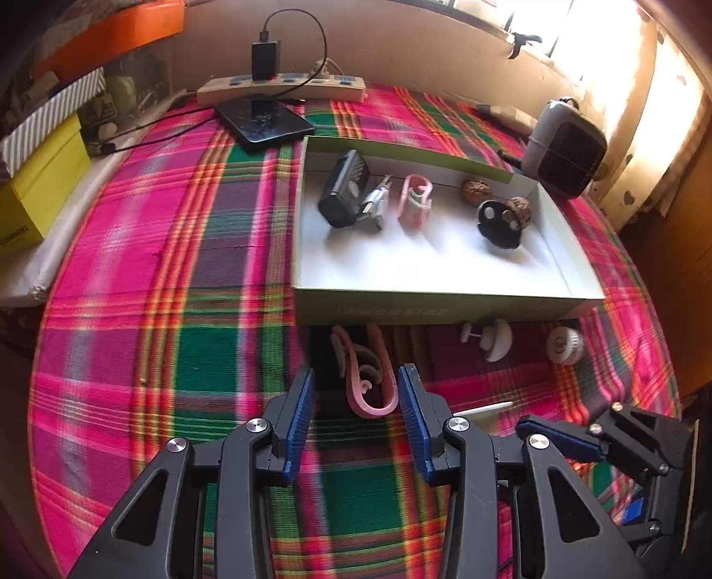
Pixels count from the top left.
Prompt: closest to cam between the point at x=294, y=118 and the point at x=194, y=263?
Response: The point at x=194, y=263.

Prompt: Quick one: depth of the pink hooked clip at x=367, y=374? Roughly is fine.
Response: Around 14 cm.

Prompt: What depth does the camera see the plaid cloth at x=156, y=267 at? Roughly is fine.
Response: Around 15 cm.

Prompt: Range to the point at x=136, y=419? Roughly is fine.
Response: Around 10 cm.

